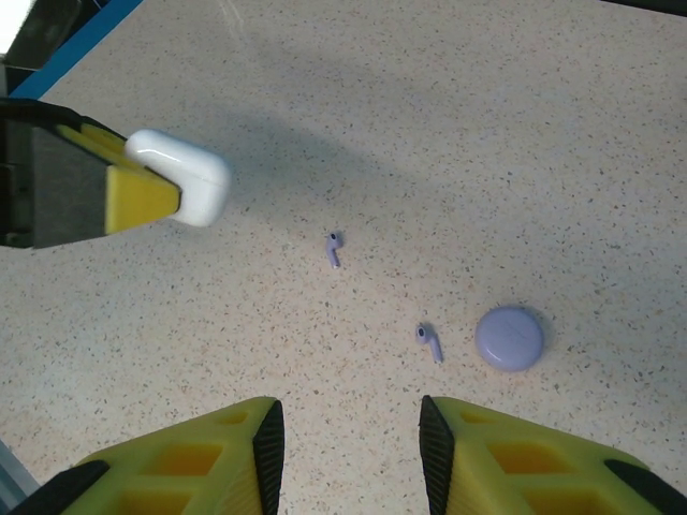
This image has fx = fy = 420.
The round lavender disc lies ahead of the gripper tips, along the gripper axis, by 186mm.
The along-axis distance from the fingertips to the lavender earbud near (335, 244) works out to 280mm.
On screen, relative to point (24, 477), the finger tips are higher.
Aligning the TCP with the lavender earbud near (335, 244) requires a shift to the left.
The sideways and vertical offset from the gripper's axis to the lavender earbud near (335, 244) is 11mm left and 82mm down.
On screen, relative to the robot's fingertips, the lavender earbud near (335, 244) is higher.
